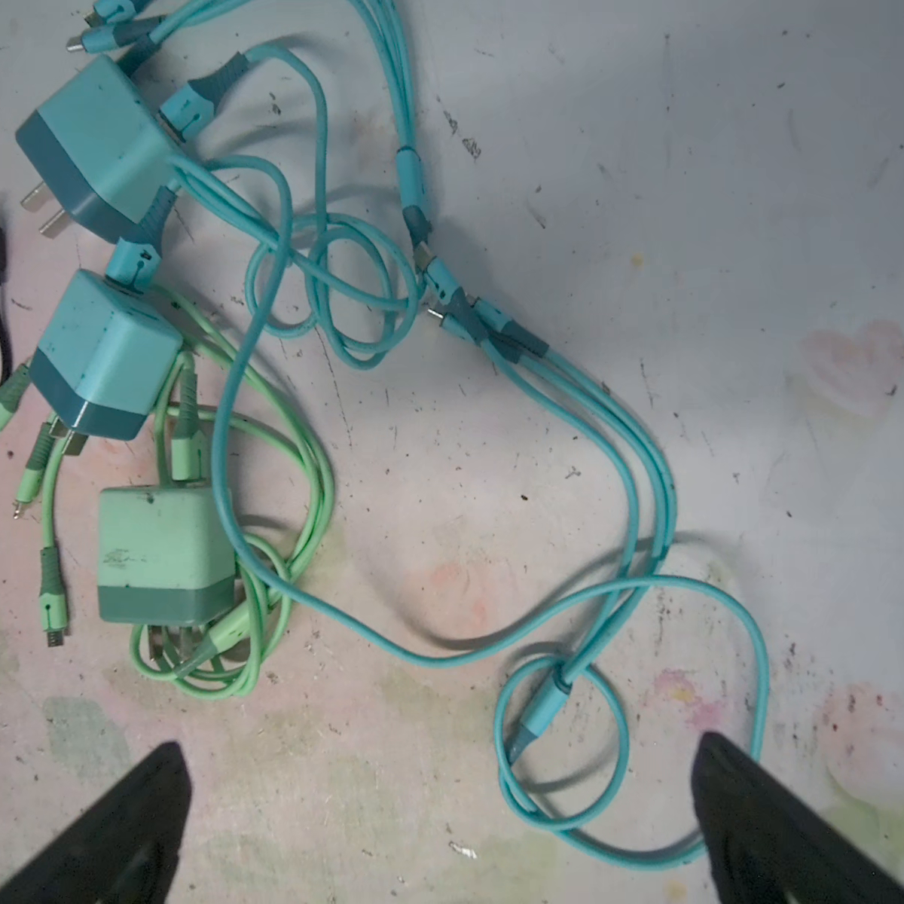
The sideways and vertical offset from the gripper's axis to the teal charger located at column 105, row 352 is 0.110 metres to the left and 0.044 metres up.
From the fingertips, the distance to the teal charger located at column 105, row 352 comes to 0.164 metres.
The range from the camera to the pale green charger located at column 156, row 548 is 0.176 metres.
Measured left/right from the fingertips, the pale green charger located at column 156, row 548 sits 0.094 metres to the left.
